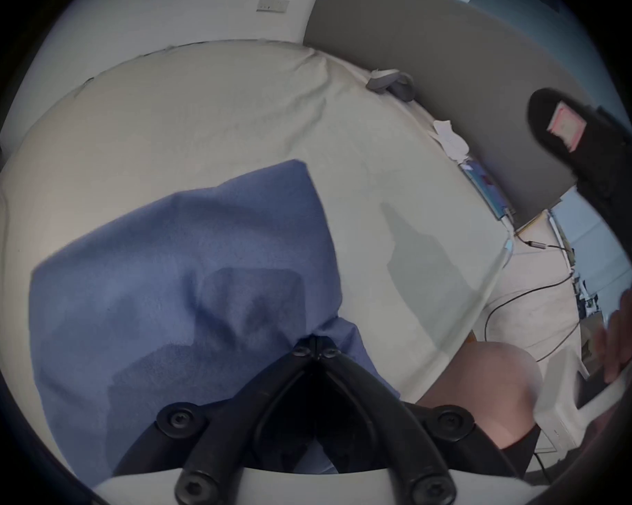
Input: how far away is the spot at pixel [374, 341] from the camera in this shot
Output: The camera is 130 millimeters from the spot at pixel [374, 341].
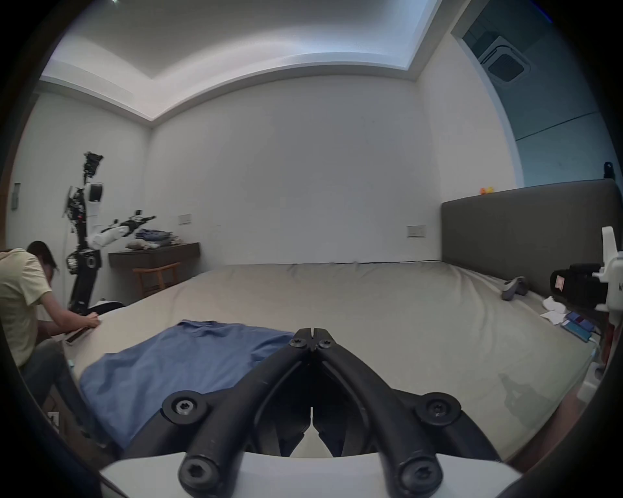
Input: how far away is the spot at pixel [470, 188] from the camera in this shot
Output: The camera is 949 millimeters from the spot at pixel [470, 188].
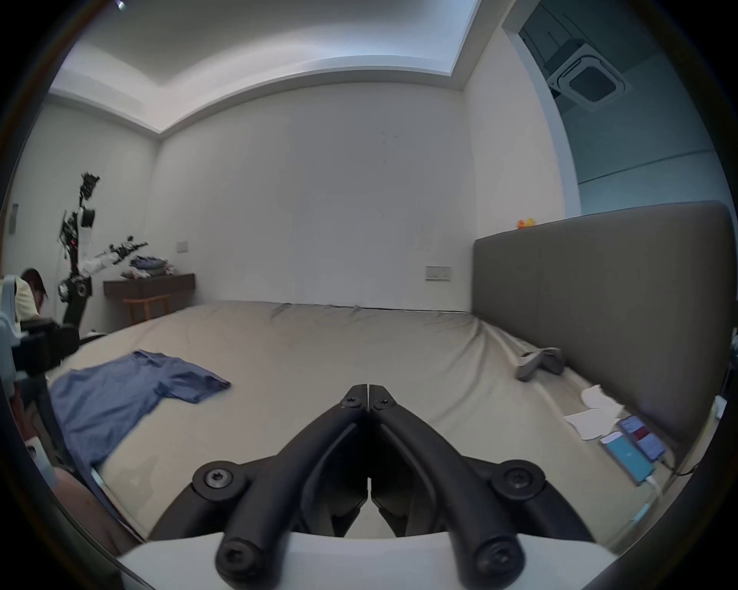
Input: how far away is the spot at pixel [379, 255] from the camera in this shot
Output: The camera is 1433 millimeters from the spot at pixel [379, 255].
